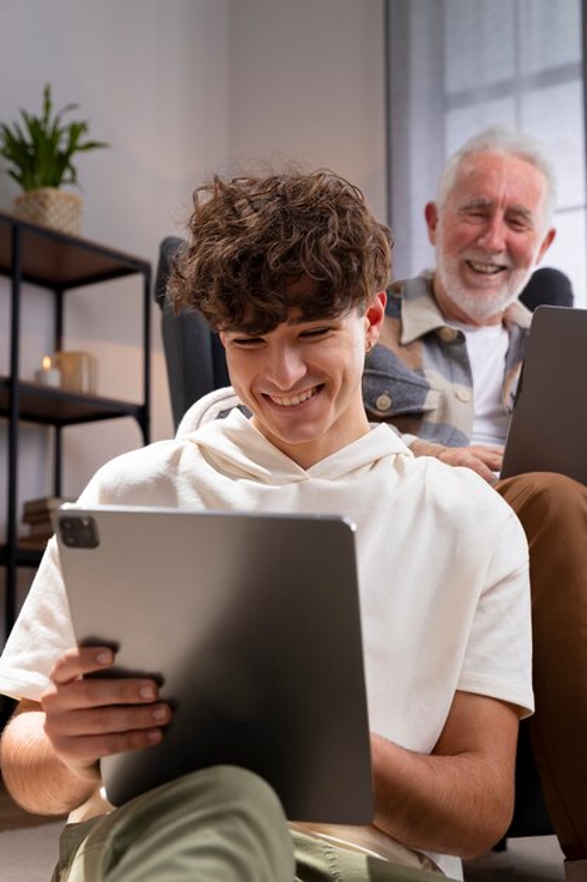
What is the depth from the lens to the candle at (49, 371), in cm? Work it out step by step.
Edges: (47, 355), (47, 386)
Real size across the line of sight ≈ 8.7 cm
Size in the image = 386 - 355 = 31 px
Focal length ≈ 1190 px
Distance from the camera = focal length × real size / size in the image = 1190 × 8.7 / 31 = 334.0 cm
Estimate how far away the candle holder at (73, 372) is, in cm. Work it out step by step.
Edges: (55, 365), (98, 365)
Real size across the line of sight ≈ 12.5 cm
Size in the image = 98 - 55 = 43 px
Distance from the camera = focal length × real size / size in the image = 1190 × 12.5 / 43 = 345.9 cm
